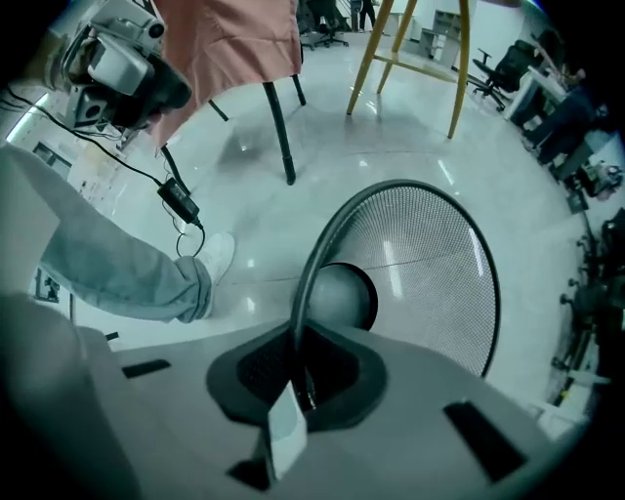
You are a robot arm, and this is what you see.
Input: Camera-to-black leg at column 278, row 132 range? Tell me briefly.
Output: Maybe 34.5 cm.
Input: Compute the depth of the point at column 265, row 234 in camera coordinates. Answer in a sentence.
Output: That's 42.7 cm.
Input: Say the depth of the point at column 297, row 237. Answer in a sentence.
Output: It's 41.0 cm away.
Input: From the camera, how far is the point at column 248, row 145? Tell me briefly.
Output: Depth: 55.2 cm.
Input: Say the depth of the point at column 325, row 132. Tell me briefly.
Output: Estimated at 50.9 cm.
